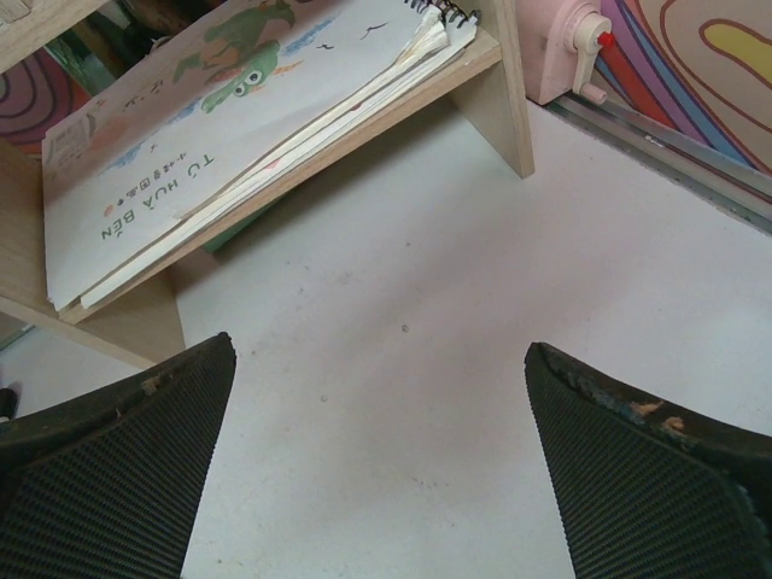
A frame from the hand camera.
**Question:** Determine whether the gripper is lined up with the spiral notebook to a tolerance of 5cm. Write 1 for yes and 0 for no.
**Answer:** 0

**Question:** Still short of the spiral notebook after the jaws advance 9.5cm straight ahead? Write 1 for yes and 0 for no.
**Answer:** 1

